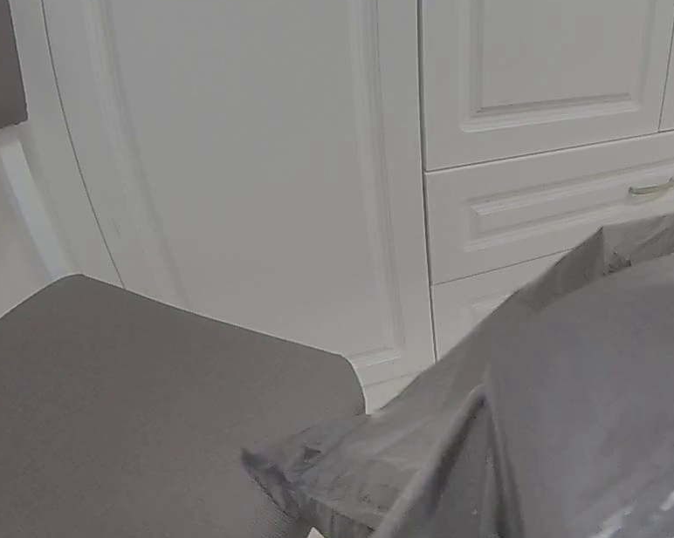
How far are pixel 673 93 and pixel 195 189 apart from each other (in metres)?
0.697

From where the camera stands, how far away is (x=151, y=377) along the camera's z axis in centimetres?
36.5

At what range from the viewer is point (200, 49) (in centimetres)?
45.1

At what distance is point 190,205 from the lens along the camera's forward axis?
0.553 metres

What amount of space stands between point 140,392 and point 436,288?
43.8cm

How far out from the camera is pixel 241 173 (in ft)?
1.759

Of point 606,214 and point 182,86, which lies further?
point 606,214

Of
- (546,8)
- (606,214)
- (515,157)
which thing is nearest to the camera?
(546,8)

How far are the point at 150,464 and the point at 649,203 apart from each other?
0.760 metres

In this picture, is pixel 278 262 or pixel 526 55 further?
pixel 278 262

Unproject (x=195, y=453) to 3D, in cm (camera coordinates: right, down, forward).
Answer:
(-9.5, 11.8, 30.3)

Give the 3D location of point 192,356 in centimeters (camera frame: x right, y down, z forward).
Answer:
(-11.5, 6.9, 37.9)

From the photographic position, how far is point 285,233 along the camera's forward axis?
0.589 m

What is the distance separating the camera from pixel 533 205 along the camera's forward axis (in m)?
0.612

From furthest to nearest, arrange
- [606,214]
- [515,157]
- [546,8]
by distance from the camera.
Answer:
1. [606,214]
2. [515,157]
3. [546,8]

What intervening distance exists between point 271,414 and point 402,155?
346 millimetres

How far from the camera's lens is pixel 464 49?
1.544 feet

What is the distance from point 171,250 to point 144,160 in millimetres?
118

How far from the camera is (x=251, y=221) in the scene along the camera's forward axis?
0.573m

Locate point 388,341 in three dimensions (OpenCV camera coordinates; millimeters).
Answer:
(75, 113, 723)

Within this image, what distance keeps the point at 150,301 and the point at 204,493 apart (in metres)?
0.218

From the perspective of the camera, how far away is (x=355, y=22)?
44.6cm

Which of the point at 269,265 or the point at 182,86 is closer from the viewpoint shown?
the point at 182,86
